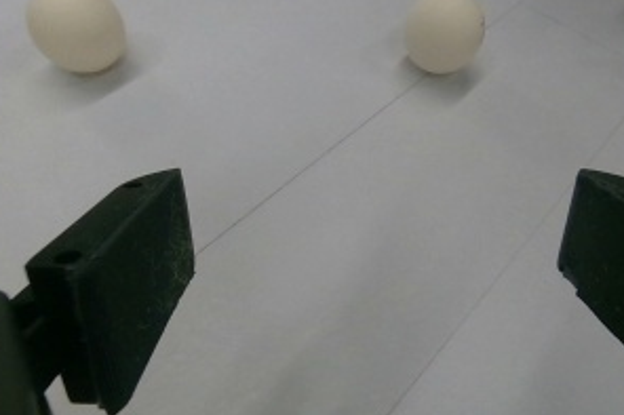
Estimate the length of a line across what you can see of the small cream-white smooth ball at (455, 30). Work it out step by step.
Actual size ≈ 3.7 cm
Opposite edges: (405, 30), (483, 30)
Apparent size = 483 - 405 = 78 px
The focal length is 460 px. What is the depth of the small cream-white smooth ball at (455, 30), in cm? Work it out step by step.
Depth = focal length · actual size / apparent size = 460 · 3.7 / 78 = 21.8 cm
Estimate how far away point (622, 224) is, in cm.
8.2
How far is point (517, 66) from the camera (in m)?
0.253
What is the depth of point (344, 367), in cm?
15.7
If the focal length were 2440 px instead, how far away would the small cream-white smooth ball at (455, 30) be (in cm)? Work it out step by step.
Depth = focal length · actual size / apparent size = 2440 · 3.7 / 78 = 115.7 cm
